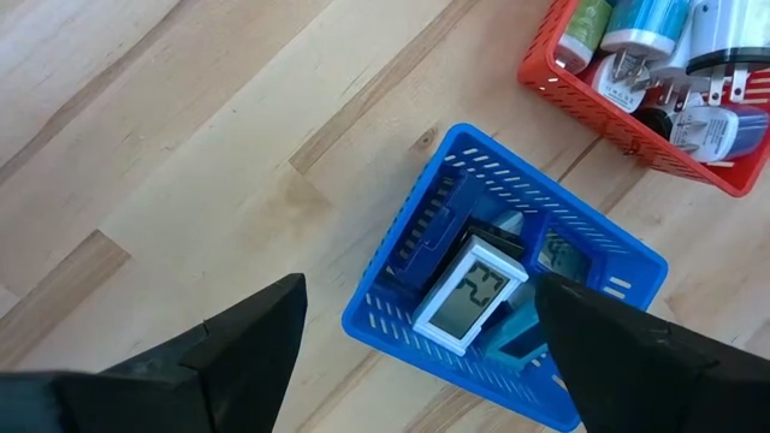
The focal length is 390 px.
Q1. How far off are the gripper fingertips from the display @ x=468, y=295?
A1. 11.3cm

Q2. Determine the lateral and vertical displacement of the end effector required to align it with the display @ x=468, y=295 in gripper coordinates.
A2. right: 3.4cm, down: 5.7cm

